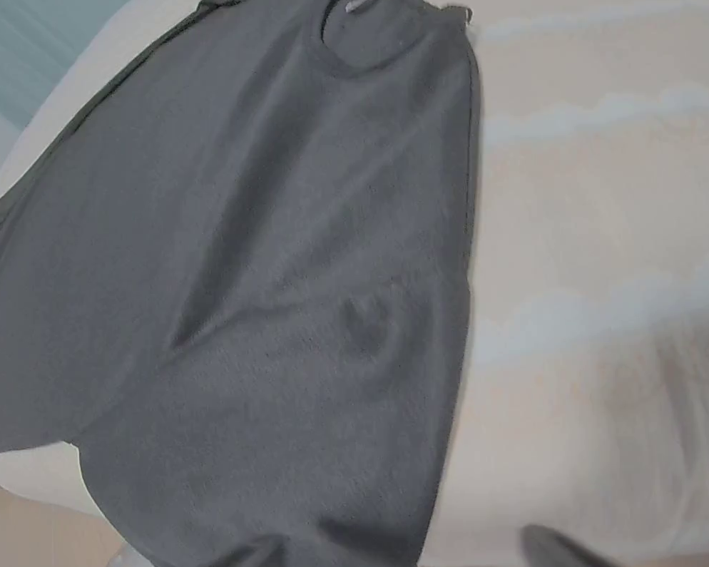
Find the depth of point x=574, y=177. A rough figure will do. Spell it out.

Eleven centimetres

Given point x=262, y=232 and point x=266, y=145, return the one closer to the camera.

Point x=262, y=232

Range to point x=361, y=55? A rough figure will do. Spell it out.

Nineteen centimetres

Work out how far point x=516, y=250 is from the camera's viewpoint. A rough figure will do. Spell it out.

Eleven centimetres

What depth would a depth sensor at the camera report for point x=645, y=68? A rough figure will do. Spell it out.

Twelve centimetres

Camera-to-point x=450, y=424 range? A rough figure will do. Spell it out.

Nine centimetres

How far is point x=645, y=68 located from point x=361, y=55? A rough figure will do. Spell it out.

Fourteen centimetres

